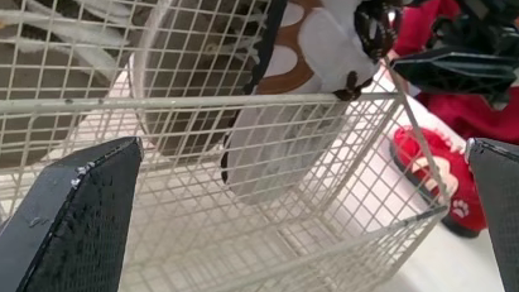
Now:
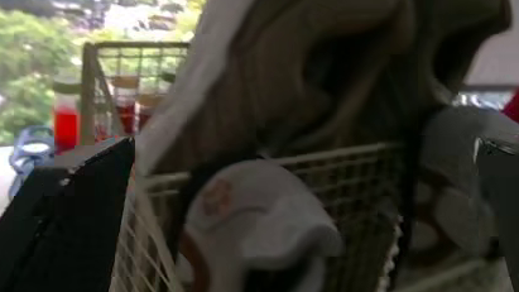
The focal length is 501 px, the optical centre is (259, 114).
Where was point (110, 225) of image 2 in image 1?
on the gripper
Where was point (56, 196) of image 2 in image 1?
on the gripper
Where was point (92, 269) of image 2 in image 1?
on the gripper
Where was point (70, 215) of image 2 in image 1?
on the gripper
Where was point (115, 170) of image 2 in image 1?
on the gripper
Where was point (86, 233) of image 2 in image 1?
on the gripper
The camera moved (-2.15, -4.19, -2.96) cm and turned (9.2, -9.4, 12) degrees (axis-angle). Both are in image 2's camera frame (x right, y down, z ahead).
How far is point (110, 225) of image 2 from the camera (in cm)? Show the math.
Same point in image 1: it moves with the camera, so can't triangulate
Depth ≈ 8.7 cm
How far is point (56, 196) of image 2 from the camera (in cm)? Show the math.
Same point in image 1: it moves with the camera, so can't triangulate
Depth ≈ 6.9 cm
